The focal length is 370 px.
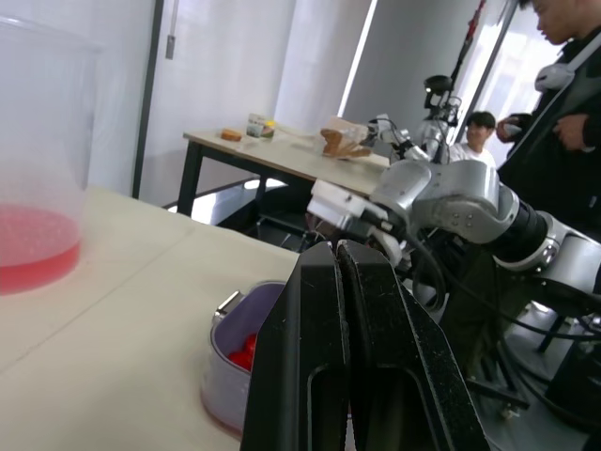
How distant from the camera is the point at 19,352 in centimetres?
32.4

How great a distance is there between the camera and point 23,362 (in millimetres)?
316

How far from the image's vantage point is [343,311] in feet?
0.212

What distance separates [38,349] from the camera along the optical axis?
33.3 cm

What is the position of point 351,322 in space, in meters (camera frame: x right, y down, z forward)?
(0.009, 0.017, 0.065)

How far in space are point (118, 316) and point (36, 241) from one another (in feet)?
0.387

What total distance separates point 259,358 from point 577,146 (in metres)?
1.079

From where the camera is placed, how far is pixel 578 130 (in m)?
0.876

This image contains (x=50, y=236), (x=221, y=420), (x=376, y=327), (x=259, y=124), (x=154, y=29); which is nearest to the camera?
(x=376, y=327)

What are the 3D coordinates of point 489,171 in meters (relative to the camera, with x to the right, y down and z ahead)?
(0.174, -0.050, 0.340)

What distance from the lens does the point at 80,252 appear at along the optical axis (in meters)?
0.492

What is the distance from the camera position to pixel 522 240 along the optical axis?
0.345m

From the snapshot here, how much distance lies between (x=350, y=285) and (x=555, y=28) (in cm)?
122.2

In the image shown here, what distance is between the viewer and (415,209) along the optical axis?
1.156 feet

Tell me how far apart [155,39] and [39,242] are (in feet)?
3.047

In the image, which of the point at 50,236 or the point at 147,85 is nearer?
the point at 50,236

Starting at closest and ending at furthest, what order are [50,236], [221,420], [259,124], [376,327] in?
[376,327]
[221,420]
[50,236]
[259,124]

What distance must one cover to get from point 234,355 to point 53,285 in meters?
0.241

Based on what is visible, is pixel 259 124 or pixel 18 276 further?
pixel 259 124

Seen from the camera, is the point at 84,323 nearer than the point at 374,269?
No

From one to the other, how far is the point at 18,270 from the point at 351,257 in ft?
1.433

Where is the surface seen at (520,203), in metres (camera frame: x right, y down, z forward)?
(0.209, -0.021, 0.349)

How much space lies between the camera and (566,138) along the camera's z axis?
2.917 feet
